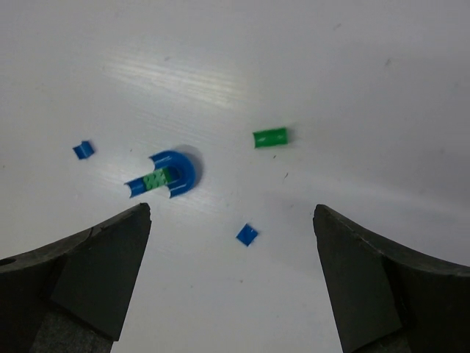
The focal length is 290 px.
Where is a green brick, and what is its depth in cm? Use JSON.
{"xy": [270, 138], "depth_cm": 26.7}
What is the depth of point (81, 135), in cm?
32.1
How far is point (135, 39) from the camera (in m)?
0.290
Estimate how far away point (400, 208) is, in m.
0.262
